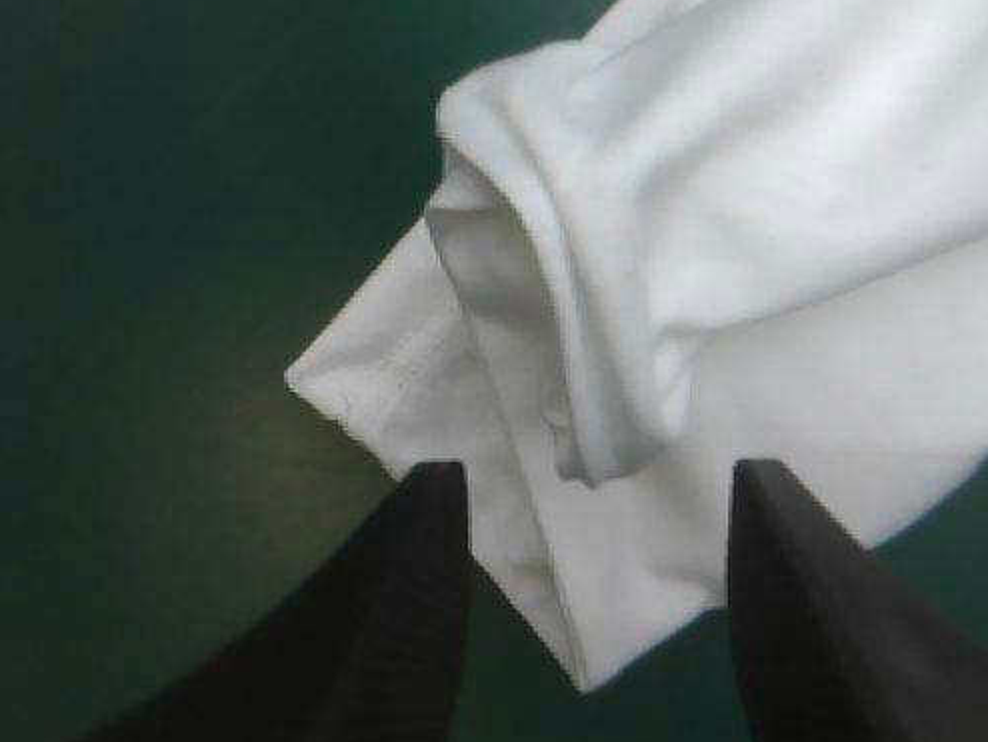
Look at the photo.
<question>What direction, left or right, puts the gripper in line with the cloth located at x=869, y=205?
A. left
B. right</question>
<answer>B</answer>
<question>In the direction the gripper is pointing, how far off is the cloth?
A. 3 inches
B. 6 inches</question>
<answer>A</answer>
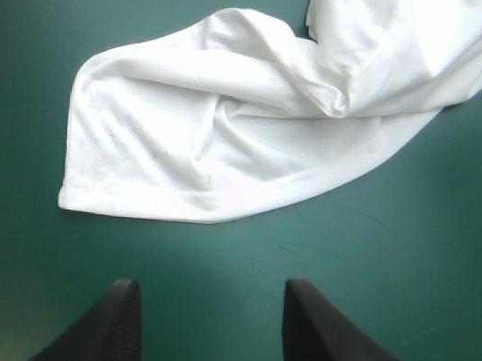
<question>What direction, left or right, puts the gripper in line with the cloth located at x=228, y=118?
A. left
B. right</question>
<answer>B</answer>
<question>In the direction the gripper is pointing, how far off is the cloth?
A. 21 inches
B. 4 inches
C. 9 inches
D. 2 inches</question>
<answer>C</answer>
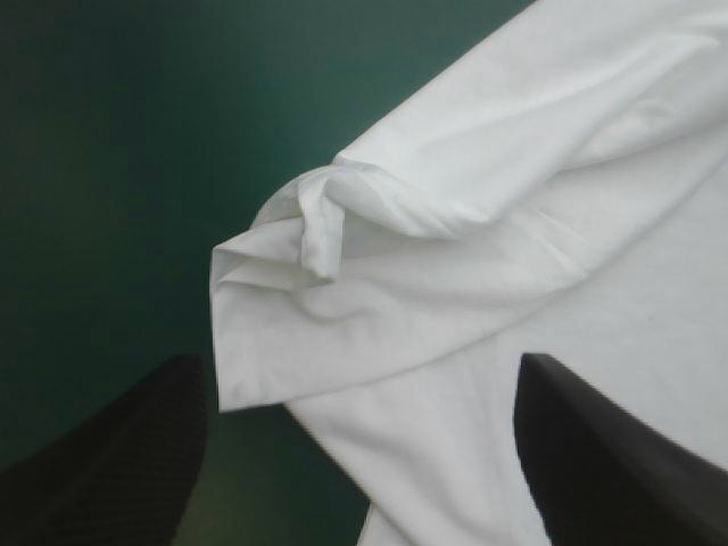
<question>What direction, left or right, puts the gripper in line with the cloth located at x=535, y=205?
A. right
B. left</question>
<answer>A</answer>
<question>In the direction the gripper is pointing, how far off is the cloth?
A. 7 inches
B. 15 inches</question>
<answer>A</answer>
